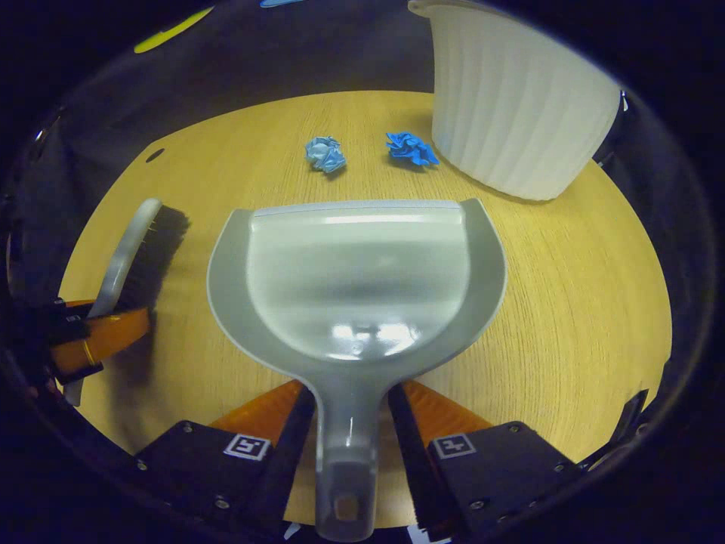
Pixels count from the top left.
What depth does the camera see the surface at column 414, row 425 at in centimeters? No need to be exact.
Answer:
8 centimetres
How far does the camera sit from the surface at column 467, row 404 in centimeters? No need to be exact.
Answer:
13 centimetres
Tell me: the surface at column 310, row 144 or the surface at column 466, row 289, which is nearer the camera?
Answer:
The surface at column 466, row 289
